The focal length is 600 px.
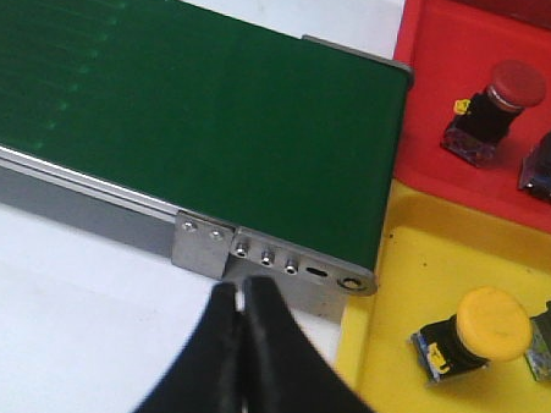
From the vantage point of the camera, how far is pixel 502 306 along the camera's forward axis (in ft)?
1.052

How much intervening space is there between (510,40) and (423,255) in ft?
0.774

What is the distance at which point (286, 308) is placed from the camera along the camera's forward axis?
0.338 ft

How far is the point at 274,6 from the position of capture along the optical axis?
0.505 metres

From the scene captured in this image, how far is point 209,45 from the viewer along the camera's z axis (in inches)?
14.86

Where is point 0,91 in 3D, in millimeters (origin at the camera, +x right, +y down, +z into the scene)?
(-158, -66, 334)

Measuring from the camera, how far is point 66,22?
1.202 ft

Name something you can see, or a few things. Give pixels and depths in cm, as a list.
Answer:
- yellow tray [462, 252]: 41.7 cm
- red tray [450, 31]: 52.2 cm

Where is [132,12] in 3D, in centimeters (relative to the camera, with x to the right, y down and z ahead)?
(-9.3, -12.6, 37.9)

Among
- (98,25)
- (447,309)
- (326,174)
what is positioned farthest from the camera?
(447,309)

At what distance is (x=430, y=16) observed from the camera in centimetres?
52.8

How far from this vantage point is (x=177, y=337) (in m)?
0.358

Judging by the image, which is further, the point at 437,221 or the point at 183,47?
the point at 437,221

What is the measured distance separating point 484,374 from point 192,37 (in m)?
0.274

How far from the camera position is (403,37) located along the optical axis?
0.465 metres

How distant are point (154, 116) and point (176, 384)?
0.922ft

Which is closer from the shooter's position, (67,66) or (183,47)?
(67,66)

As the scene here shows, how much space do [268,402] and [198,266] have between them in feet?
0.972
